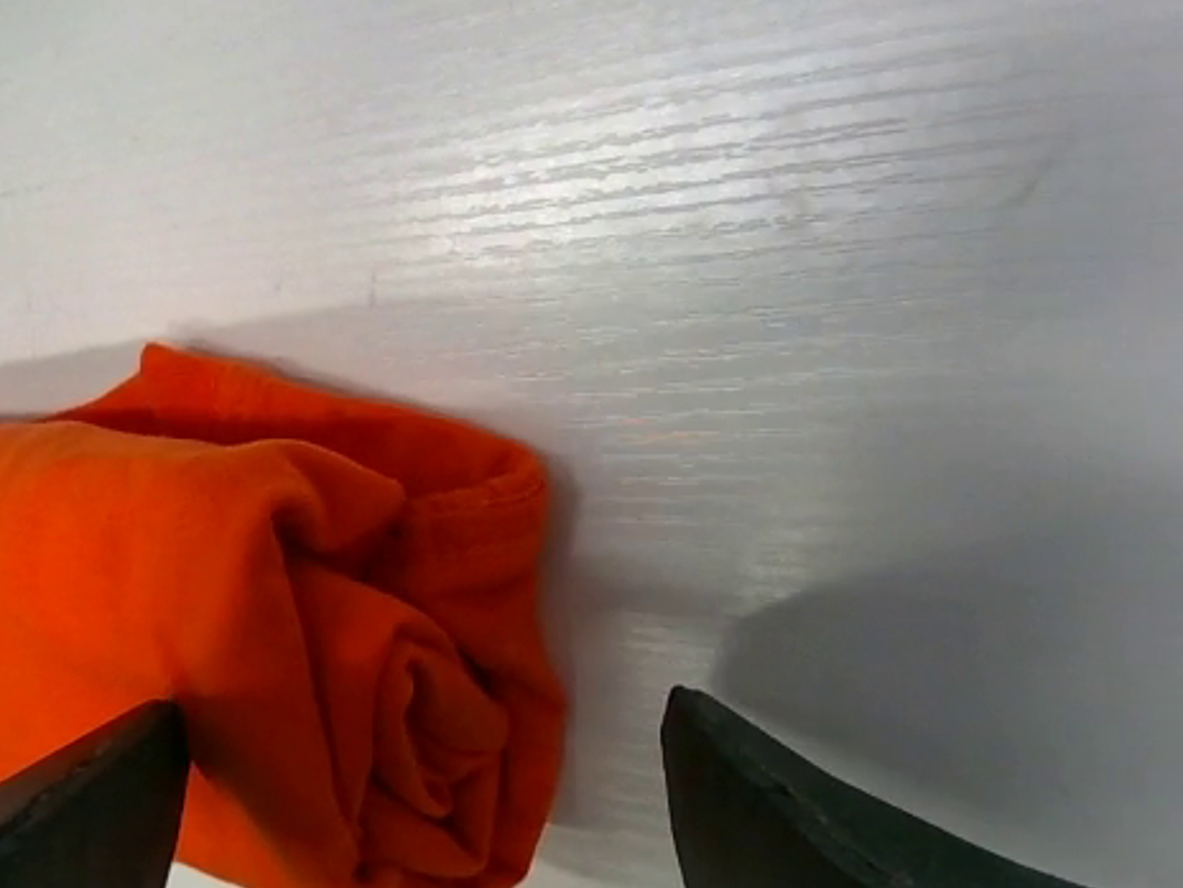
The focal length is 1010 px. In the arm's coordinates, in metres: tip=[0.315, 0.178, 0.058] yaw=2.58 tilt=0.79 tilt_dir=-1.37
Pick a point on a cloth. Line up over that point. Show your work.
Cloth: pixel (304, 562)
Going straight down, the gripper lands at: (423, 719)
Offset right in the picture ~ -0.015 m
Offset up in the picture ~ 0.024 m
Picture right, in the arm's axes = (cos(yaw), sin(yaw)) = (cos(2.58), sin(2.58)) = (-0.846, 0.533)
Picture up, in the arm's axes = (-sin(yaw), cos(yaw)) = (-0.533, -0.846)
Move = offset right * picture right + offset up * picture up = -0.015 * (-0.846, 0.533) + 0.024 * (-0.533, -0.846) = (0.000, -0.028) m
Goal = tip + move = (0.315, 0.178) + (0.000, -0.028) = (0.315, 0.150) m
Distance to move = sqrt(0.000**2 + (-0.028)**2) = 0.028 m
Already lined up (within 0.02 m)? 0.028 >= 0.02, so no
